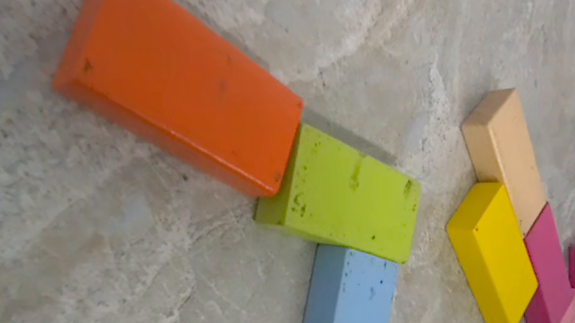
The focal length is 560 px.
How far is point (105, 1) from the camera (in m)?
0.121
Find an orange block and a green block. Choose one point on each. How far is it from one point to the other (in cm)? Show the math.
Orange block: pixel (146, 67), depth ~ 12.8 cm
Green block: pixel (345, 202), depth ~ 17.5 cm
Offset across the image ~ 5.3 cm
Depth offset = 17.5 - 12.8 = 4.7 cm
Straight-line distance = sqrt(offset across the image**2 + depth offset**2) = sqrt(5.3**2 + 4.7**2) = 7.1 cm
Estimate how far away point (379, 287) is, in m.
0.190
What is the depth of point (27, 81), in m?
0.124
